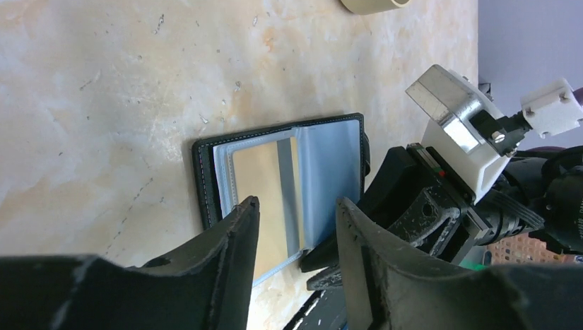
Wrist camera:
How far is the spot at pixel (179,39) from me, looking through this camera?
15.7 cm
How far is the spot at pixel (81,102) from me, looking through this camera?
13.0 cm
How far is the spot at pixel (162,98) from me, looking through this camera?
15.4 cm
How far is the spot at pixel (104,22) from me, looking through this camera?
13.3 cm
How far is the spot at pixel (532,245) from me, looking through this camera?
71.3 cm
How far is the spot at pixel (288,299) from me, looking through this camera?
24.4 cm
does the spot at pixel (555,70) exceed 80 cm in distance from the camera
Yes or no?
no
